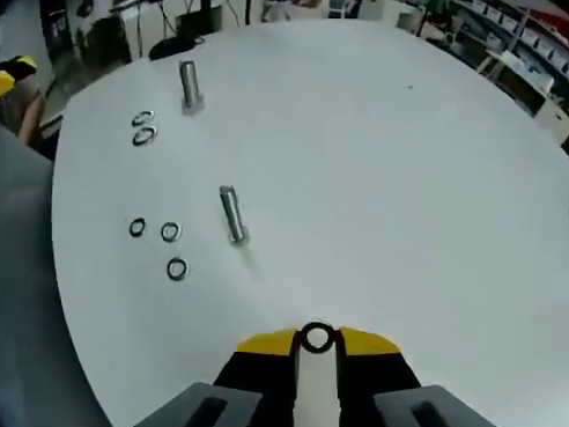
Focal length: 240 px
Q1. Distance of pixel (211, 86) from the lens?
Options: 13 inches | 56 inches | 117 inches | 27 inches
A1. 13 inches

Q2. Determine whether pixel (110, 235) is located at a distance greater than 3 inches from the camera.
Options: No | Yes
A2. Yes

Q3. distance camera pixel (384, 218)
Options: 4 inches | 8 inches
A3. 8 inches

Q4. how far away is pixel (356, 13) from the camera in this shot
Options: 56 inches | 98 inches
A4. 98 inches

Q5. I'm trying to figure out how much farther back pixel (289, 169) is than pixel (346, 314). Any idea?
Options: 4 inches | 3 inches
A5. 3 inches

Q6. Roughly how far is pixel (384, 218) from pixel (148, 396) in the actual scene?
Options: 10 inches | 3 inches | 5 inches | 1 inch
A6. 10 inches

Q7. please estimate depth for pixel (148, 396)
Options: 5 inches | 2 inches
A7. 5 inches

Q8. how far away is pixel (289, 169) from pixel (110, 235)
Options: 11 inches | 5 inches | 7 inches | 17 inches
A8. 7 inches

